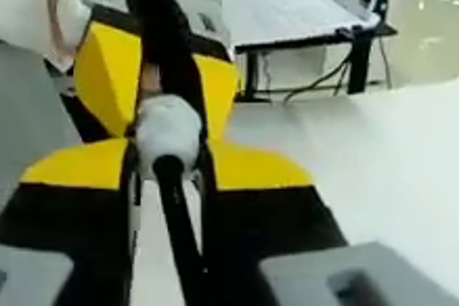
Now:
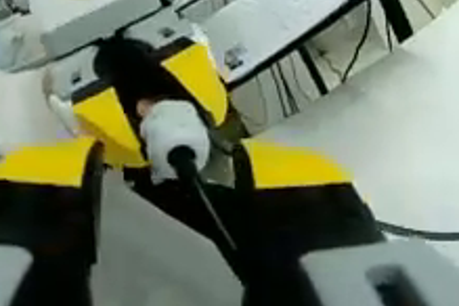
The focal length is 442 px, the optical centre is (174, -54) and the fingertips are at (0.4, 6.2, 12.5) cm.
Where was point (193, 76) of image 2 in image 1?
[214, 86]
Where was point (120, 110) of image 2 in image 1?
[137, 63]
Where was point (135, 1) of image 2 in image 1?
out of view
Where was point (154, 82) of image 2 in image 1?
[176, 65]
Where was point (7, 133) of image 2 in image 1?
out of view
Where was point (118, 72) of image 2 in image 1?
[147, 22]
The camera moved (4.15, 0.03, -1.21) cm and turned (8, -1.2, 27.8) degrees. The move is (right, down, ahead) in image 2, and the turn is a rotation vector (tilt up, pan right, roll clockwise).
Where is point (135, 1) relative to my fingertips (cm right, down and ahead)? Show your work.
Match in image 1: out of view, so can't triangulate
Depth ≈ 25.7 cm
Right of the camera = (x - centre x) × depth / focal length = (135 - 174) × 25.7 / 442 = -2.3 cm
Down from the camera = (y - centre y) × depth / focal length = (1 - (-54)) × 25.7 / 442 = 3.2 cm
From the fingertips = (right, down, depth) - fingertips = (-2.3, 3.2, 25.7) - (0.4, 6.2, 12.5) = (-2.7, -3.0, 13.2) cm
Is that point where the fingertips would close? no
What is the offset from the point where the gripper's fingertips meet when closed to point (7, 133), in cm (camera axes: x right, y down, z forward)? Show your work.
Match in image 1: out of view, so can't triangulate
Depth ≈ 29.2 cm
Right of the camera ≈ -12.5 cm
Down from the camera ≈ 13.9 cm
From the fingertips = (right, down, depth) - fingertips = (-12.5, 13.9, 29.2) - (0.4, 6.2, 12.5) = (-12.9, 7.7, 16.7) cm
Is that point where the fingertips would close? no
